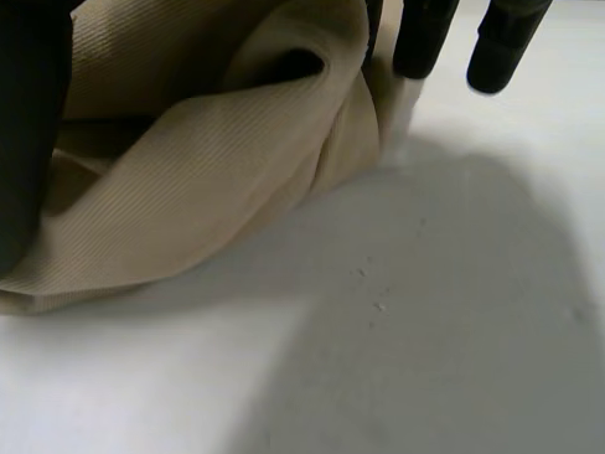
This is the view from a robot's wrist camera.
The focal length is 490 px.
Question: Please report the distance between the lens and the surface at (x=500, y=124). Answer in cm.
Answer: Close to 21.0 cm.

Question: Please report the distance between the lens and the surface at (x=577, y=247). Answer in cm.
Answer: Close to 13.6 cm.

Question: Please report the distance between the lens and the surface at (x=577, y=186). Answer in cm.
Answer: Close to 16.5 cm.

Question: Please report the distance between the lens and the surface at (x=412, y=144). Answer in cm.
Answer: Close to 19.2 cm.

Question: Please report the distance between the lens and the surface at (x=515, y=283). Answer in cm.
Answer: Close to 12.4 cm.

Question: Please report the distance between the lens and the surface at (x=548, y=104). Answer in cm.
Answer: Close to 23.2 cm.

